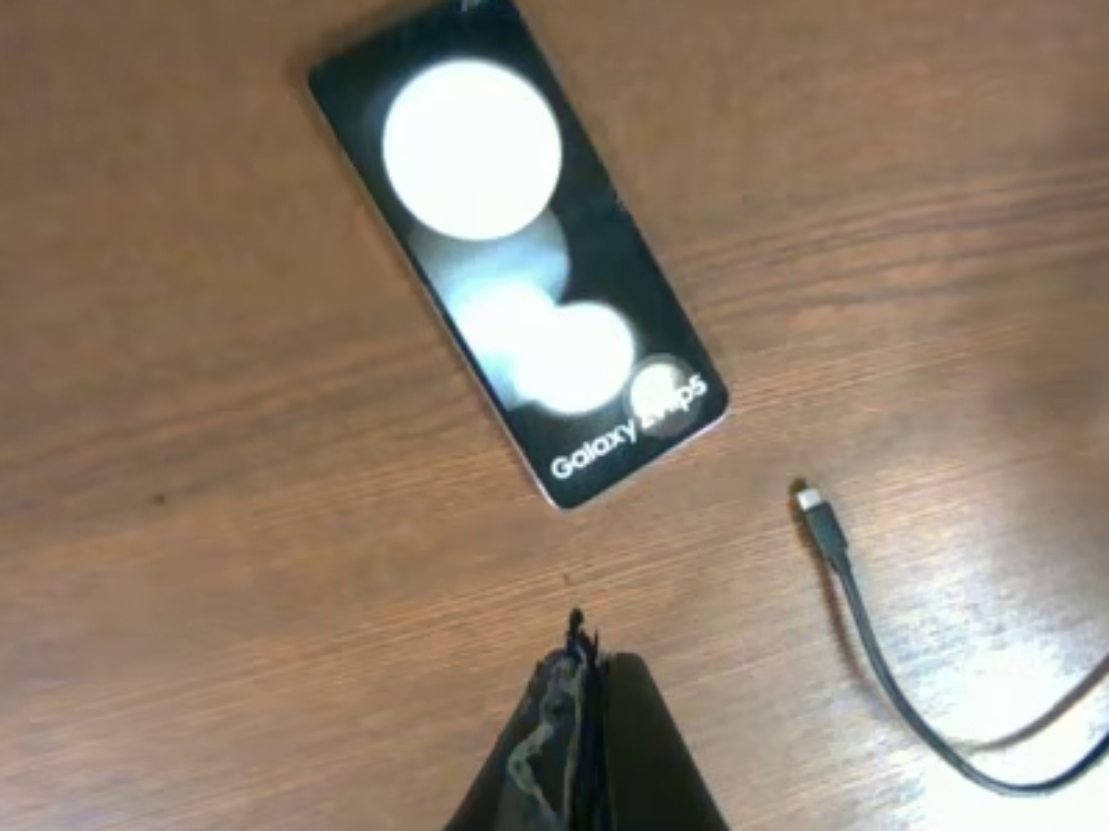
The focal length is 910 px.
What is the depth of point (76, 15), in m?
0.27
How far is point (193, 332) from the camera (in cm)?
28.2
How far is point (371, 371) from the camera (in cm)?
29.3
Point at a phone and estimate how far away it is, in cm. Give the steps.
Position in the image: (437, 95)
Opposite edges: (397, 21), (645, 462)
Size in the image = sqrt((645 - 397)**2 + (462 - 21)**2) = 506 px
Physical size ~ 16.5 cm
Depth = focal length * physical size / size in the image = 910 * 16.5 / 506 = 29.7 cm
